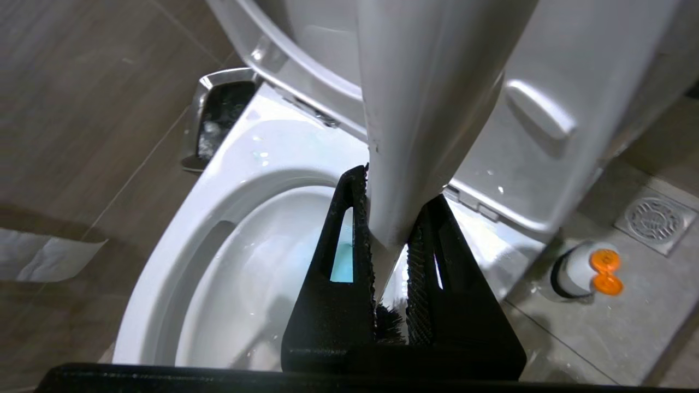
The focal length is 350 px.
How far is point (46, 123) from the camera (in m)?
0.594
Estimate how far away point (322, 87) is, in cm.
35.4
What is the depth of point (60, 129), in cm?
61.3
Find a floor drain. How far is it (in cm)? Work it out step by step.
Location: (656, 219)
Opposite edges: (642, 242), (668, 197)
Span in the image = √((668 − 642)² + (242 − 197)²) = 52 px
Physical span ≈ 9.9 cm
Depth = focal length × physical span ÷ span in the image = 350 × 9.9 ÷ 52 = 66.6 cm
